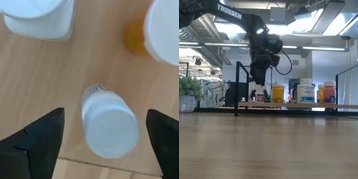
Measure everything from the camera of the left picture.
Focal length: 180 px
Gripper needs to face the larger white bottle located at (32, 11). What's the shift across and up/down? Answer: left by 3.7 cm, up by 6.0 cm
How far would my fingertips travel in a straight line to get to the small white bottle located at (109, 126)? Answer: 0.6 cm
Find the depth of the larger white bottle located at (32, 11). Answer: 8.2 cm
